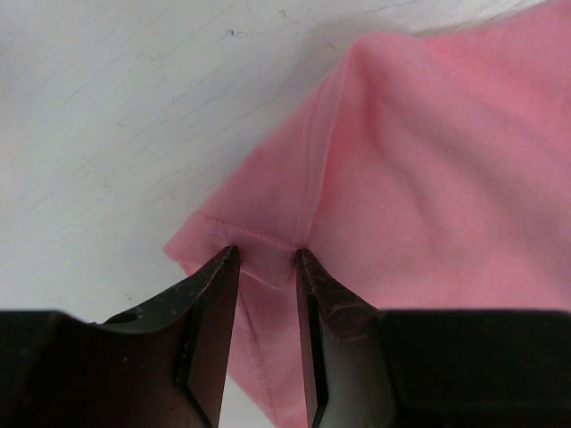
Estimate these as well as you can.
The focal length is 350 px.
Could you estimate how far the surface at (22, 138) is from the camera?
Its depth is about 0.166 m.
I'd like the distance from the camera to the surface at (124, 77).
0.138 m or so.
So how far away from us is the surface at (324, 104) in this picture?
Close to 0.118 m.
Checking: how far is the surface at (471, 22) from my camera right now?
Estimated at 0.100 m.
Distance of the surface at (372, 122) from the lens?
That's 0.118 m.
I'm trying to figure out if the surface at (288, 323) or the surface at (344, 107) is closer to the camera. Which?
The surface at (344, 107) is closest.
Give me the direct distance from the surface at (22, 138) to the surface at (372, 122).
Roughly 0.162 m in a straight line.
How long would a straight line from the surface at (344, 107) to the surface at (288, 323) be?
Roughly 0.098 m in a straight line.
